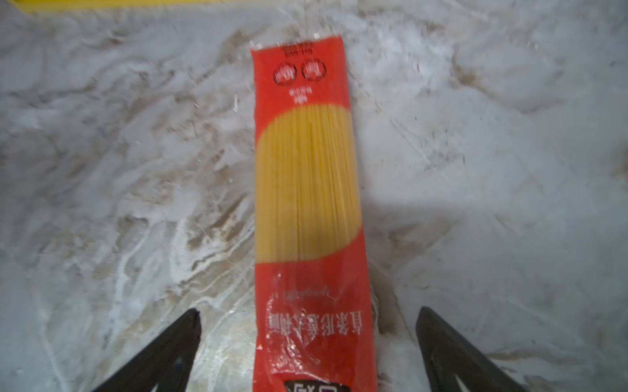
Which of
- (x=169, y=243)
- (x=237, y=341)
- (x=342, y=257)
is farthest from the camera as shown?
(x=169, y=243)

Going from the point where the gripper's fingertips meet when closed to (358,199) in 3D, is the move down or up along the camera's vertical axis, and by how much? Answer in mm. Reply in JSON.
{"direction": "up", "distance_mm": 47}

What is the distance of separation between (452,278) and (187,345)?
16.8 centimetres

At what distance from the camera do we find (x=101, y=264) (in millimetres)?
202

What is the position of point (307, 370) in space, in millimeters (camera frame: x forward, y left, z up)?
(129, 1, -97)

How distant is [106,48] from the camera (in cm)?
26.9

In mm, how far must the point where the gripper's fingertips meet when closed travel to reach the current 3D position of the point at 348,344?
53

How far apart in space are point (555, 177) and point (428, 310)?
166 millimetres

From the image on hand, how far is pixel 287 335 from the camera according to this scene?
0.450 ft

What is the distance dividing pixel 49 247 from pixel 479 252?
0.38 meters

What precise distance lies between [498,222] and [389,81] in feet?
0.46

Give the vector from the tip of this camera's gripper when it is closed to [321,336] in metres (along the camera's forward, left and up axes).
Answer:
(0.037, -0.008, -0.030)

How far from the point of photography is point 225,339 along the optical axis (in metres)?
0.17

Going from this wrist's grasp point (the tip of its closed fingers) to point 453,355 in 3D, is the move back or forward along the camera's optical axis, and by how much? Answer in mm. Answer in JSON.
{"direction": "back", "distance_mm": 23}

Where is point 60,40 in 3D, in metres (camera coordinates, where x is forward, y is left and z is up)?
(0.285, 0.323, 0.188)

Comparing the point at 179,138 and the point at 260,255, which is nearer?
the point at 260,255

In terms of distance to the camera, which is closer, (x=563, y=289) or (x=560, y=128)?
(x=563, y=289)

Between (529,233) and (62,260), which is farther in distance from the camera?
(62,260)

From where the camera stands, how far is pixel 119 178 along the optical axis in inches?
8.70

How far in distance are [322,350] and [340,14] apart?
11.10 inches

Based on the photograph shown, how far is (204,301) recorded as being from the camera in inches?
7.06

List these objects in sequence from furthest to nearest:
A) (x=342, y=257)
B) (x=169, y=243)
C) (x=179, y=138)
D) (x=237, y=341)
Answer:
(x=179, y=138) > (x=169, y=243) > (x=237, y=341) > (x=342, y=257)

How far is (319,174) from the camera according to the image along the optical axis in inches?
6.26

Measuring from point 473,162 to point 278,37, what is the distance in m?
0.22

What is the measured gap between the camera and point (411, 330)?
0.15m

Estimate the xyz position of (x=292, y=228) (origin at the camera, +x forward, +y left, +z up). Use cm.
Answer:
(15.3, 1.1, -2.2)

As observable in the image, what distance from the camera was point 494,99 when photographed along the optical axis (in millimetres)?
185
